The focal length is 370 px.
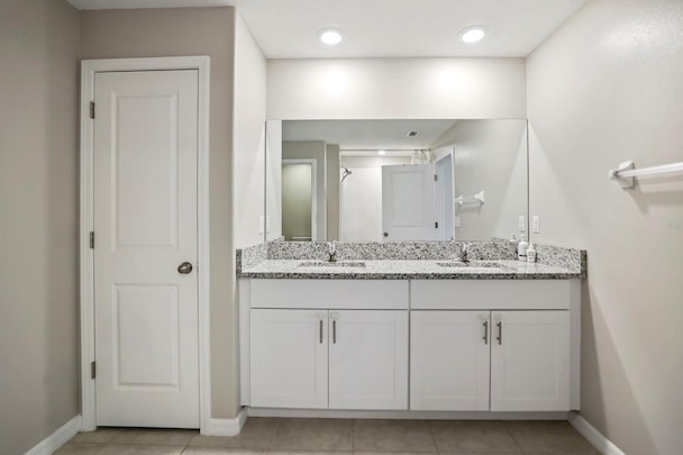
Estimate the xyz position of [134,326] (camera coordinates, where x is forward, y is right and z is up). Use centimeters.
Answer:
(202, -111, -53)

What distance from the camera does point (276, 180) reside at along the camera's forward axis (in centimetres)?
261

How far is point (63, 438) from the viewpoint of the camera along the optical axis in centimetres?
193

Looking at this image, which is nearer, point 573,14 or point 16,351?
point 16,351

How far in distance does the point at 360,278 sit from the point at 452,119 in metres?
1.33

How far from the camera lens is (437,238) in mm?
2604

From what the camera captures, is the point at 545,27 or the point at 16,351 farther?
the point at 545,27

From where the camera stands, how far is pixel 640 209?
62.1 inches

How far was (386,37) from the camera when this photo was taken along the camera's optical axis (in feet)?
7.49

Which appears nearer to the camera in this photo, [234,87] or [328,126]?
[234,87]

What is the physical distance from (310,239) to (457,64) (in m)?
1.59

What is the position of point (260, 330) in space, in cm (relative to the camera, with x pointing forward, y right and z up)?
(208, -45, -57)

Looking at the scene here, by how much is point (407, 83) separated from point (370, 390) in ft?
6.53

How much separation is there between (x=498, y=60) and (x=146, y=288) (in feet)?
8.67

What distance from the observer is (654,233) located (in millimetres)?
1510

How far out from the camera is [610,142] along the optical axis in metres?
1.75

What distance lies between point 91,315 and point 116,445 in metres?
0.68

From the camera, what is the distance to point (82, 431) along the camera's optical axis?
6.64ft

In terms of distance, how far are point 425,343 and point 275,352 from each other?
83cm

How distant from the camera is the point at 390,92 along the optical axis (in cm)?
258

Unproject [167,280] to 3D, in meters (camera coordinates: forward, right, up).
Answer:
(2.01, -0.93, -0.28)

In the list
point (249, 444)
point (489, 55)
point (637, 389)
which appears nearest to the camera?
point (637, 389)

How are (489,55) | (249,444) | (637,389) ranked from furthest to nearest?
(489,55), (249,444), (637,389)
